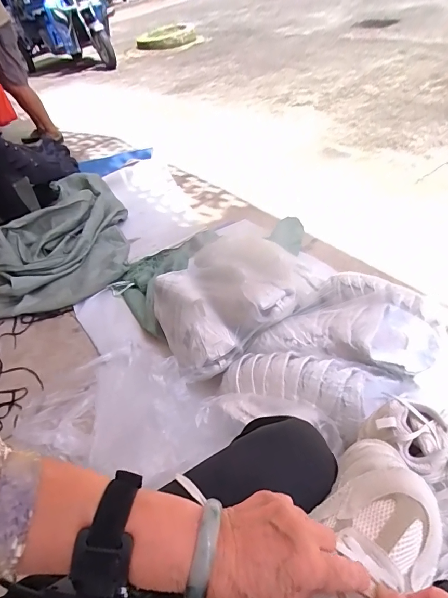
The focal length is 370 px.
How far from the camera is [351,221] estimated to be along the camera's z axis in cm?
209.7

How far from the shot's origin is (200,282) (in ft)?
3.253

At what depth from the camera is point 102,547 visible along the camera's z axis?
235 millimetres

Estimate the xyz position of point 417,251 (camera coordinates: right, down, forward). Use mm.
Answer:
(976, -240, 1871)

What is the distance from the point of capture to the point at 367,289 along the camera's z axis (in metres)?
0.928

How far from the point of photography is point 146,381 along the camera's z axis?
31.96 inches

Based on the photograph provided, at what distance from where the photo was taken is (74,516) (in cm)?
23.8

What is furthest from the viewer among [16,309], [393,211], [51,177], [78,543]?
[393,211]

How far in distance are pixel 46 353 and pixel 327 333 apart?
2.778 ft

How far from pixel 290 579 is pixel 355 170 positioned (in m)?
1.952

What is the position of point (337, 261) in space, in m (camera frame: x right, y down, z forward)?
(0.402, -0.134, 1.317)

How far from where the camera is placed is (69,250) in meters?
1.388

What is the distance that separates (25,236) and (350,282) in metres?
1.192

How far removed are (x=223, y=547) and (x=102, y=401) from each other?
1.881 feet

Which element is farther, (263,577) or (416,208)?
(416,208)

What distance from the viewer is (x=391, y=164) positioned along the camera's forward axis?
1771mm

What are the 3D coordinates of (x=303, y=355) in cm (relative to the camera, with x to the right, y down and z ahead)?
(17.4, 12.5, 81.0)

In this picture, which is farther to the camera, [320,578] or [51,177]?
[51,177]

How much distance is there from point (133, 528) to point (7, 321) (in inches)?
48.41

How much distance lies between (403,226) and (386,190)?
20.0 cm

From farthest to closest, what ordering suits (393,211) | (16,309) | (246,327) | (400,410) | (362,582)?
(393,211)
(16,309)
(246,327)
(400,410)
(362,582)

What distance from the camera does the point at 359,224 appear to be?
6.756 feet

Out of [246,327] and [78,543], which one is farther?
[246,327]
